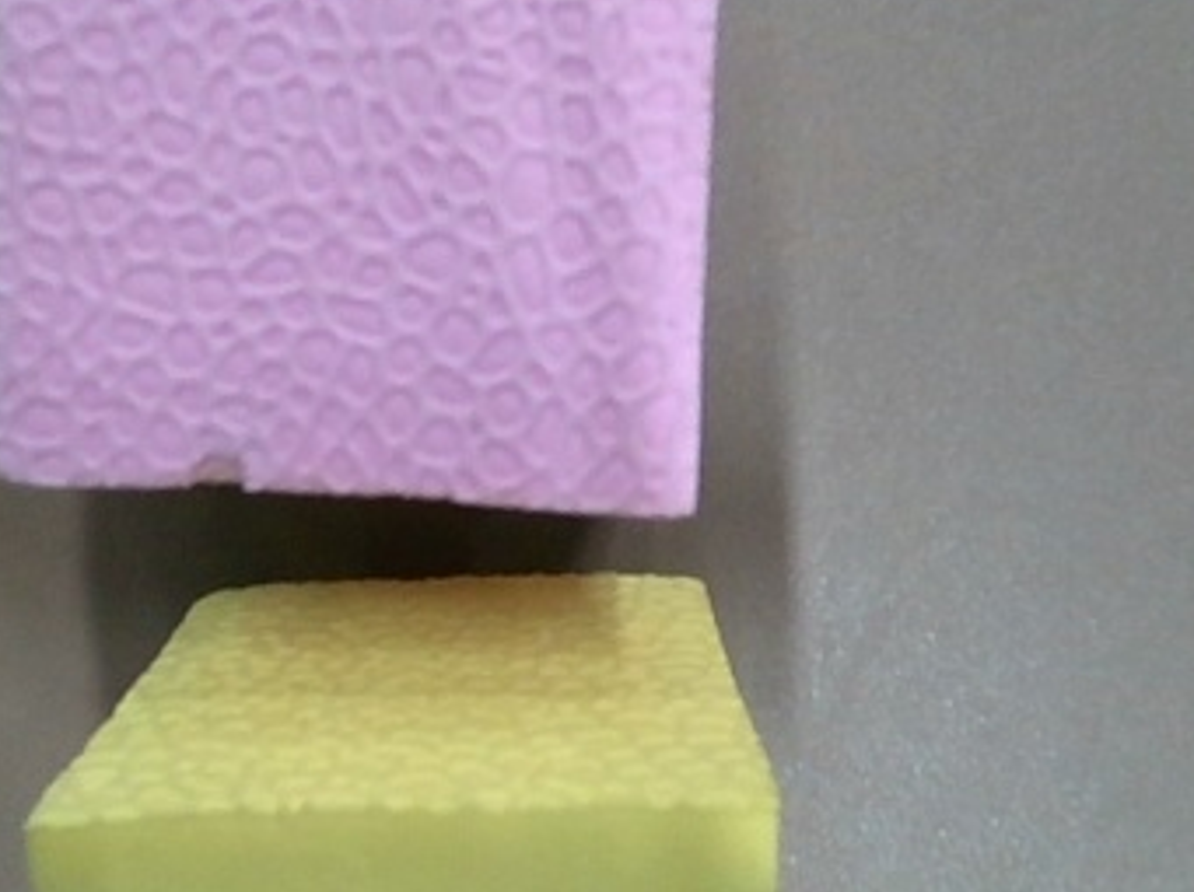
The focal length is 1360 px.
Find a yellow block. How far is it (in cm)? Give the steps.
Position in the image: (404, 872)
Edges: (36, 878), (775, 878)
Size in the image = 775 - 36 = 739 px
Physical size ≈ 6.2 cm
Depth = focal length × physical size / size in the image = 1360 × 6.2 / 739 = 11.4 cm
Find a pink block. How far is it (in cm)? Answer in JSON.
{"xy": [348, 110], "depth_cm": 11.1}
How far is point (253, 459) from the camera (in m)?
0.11
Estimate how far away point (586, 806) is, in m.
0.11
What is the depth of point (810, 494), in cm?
17.4
